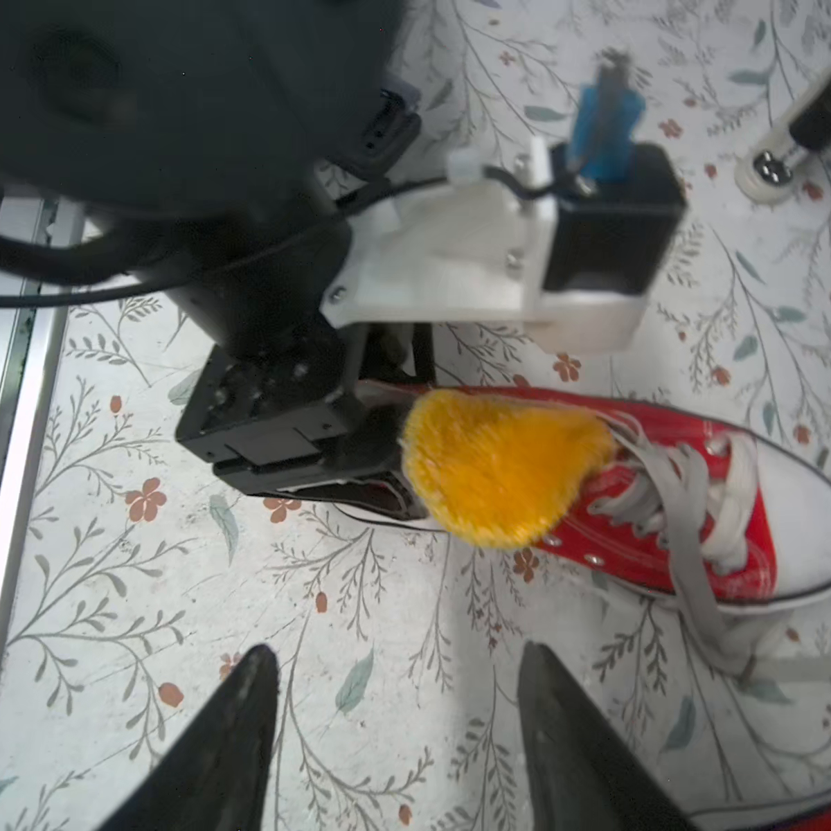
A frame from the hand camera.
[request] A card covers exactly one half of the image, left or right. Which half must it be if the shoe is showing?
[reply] Left.
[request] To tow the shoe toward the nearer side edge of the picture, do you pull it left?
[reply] No.
